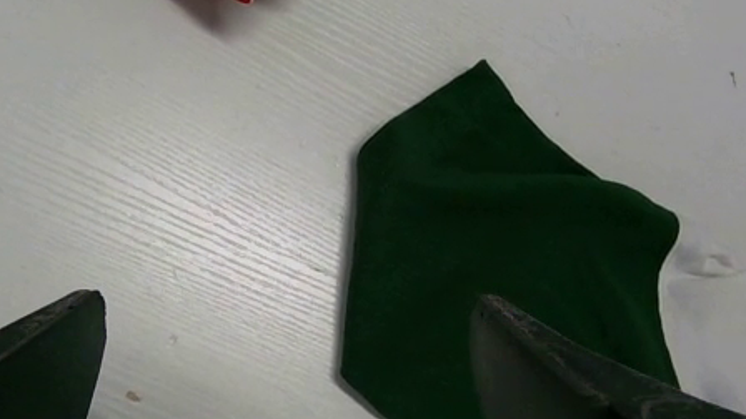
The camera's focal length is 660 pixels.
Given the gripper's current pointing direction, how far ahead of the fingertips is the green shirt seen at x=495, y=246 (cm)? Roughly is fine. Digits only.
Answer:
13
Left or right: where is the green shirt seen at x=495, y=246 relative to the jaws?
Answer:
right
